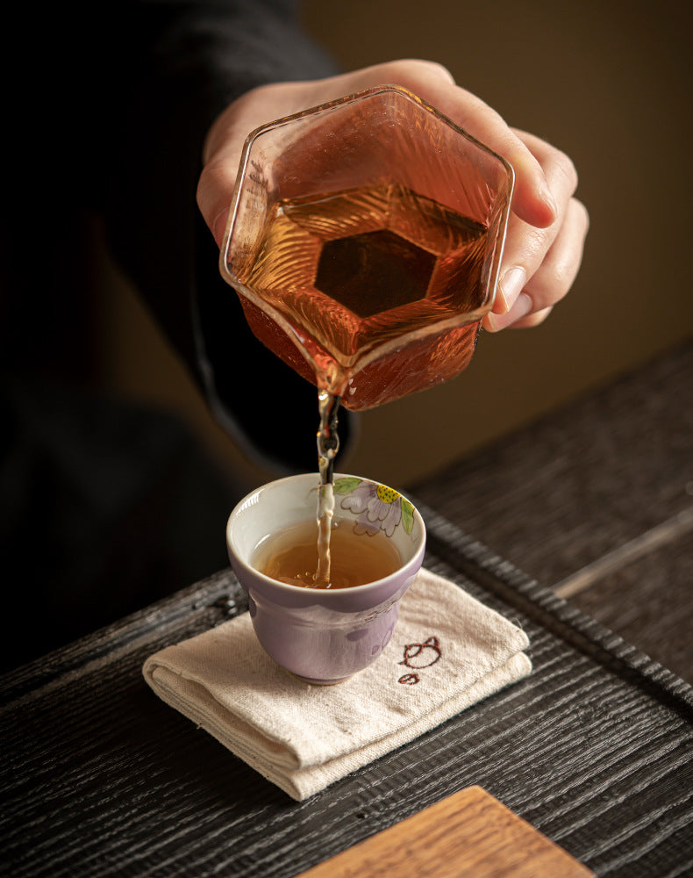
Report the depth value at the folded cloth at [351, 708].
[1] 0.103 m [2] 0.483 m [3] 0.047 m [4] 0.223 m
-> 2
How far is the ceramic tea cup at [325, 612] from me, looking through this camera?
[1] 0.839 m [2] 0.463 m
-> 2
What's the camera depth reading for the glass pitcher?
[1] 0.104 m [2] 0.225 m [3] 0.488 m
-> 3
